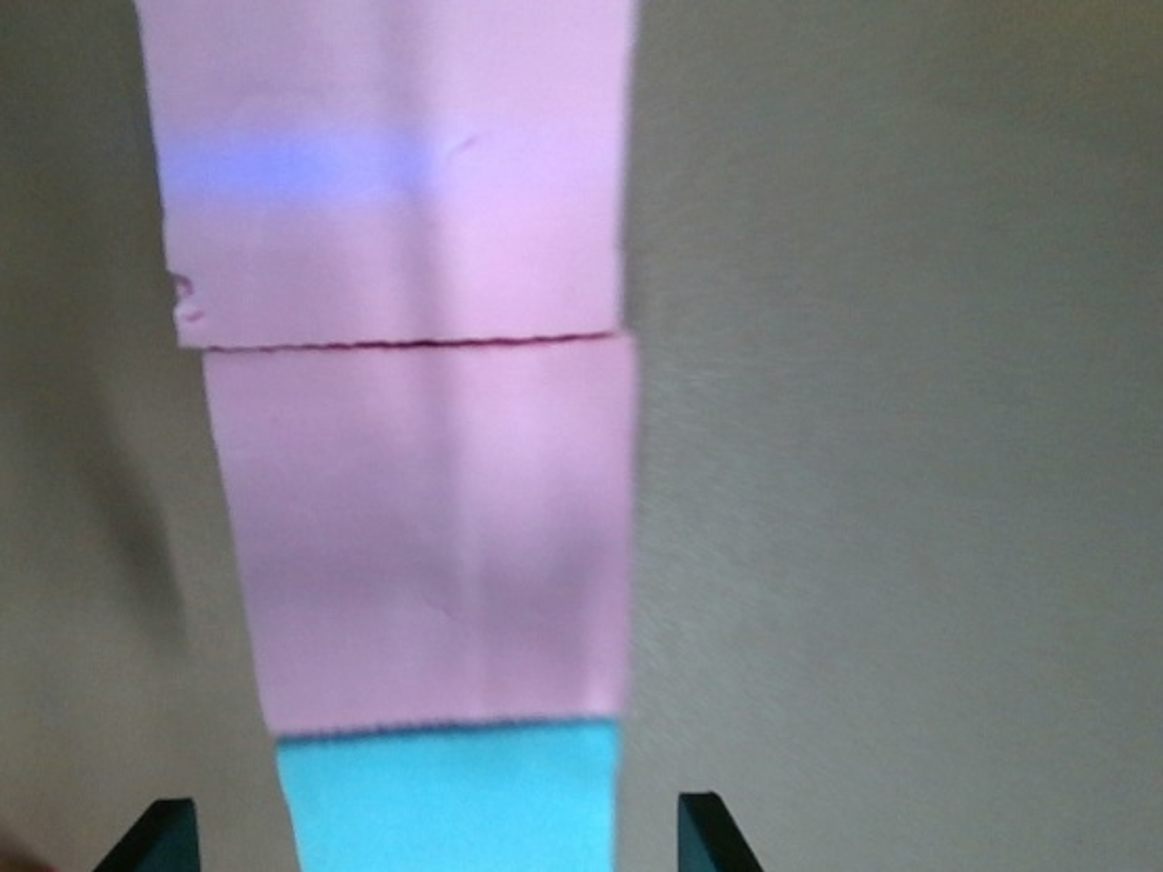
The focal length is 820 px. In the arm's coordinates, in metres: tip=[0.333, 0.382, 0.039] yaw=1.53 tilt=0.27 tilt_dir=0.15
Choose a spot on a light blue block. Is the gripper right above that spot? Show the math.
Light blue block: pixel (458, 854)
Where the gripper would land: (440, 805)
Offset right in the picture: about 0.004 m
Offset up in the picture: about 0.007 m (measured parallel to the ground, though from here the point appears below the landing spot)
Picture right, in the arm's axes = (cos(yaw), sin(yaw)) = (cos(1.53), sin(1.53)) = (0.041, 0.999)
Picture up, in the arm's axes = (-sin(yaw), cos(yaw)) = (-0.999, 0.041)
Move = offset right * picture right + offset up * picture up = 0.004 * (0.041, 0.999) + 0.007 * (-0.999, 0.041) = (-0.007, 0.004) m
Target = tip + move = (0.333, 0.382) + (-0.007, 0.004) = (0.326, 0.386) m
Length of the move = sqrt((-0.007)^2 + 0.004^2) = 0.008 m
Lined up (within 0.02 m)? 0.008 < 0.02, so yes
